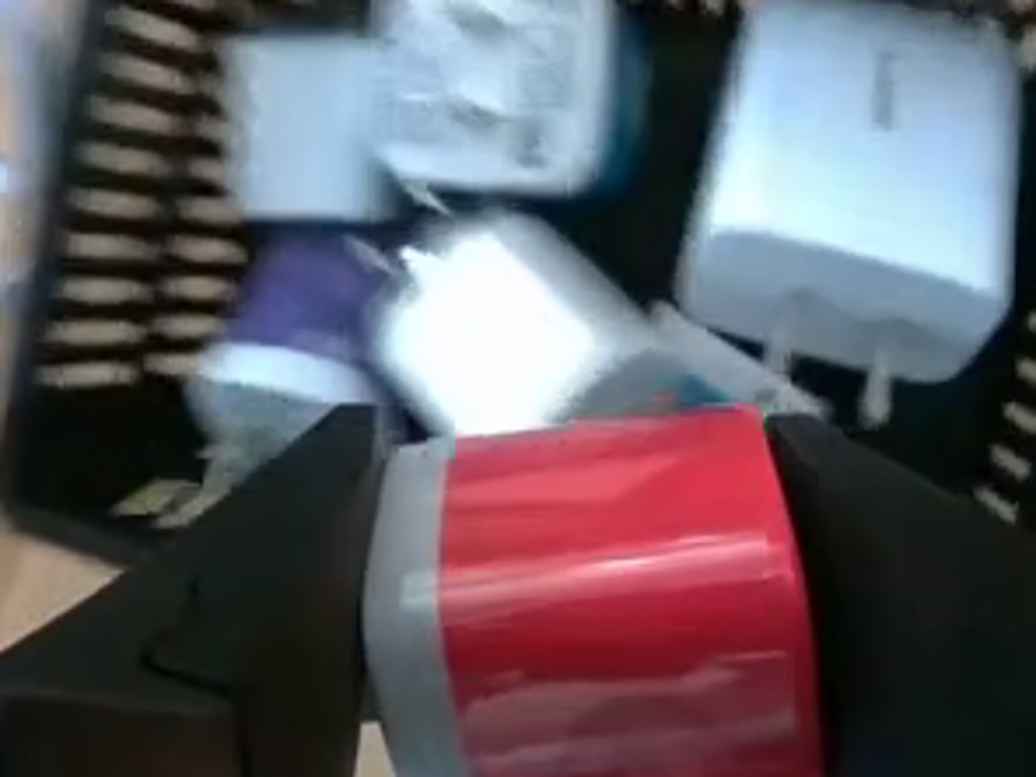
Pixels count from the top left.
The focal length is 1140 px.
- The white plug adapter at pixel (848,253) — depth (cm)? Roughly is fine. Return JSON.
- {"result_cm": 16}
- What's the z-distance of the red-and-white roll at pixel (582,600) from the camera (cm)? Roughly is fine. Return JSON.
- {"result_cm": 8}
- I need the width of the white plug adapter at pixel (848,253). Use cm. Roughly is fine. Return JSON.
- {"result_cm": 4}
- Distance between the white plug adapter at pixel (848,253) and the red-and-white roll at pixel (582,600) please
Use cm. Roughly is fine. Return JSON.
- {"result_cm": 9}
